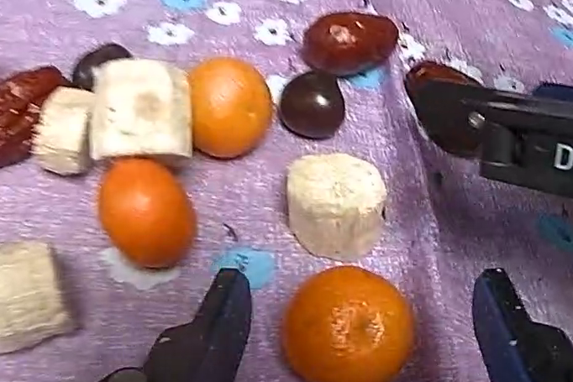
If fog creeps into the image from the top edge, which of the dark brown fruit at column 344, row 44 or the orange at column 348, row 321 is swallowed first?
The dark brown fruit.
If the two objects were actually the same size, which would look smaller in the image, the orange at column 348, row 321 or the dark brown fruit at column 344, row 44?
The dark brown fruit.
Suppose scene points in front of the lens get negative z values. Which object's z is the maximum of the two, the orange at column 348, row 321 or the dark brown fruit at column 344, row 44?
The orange.
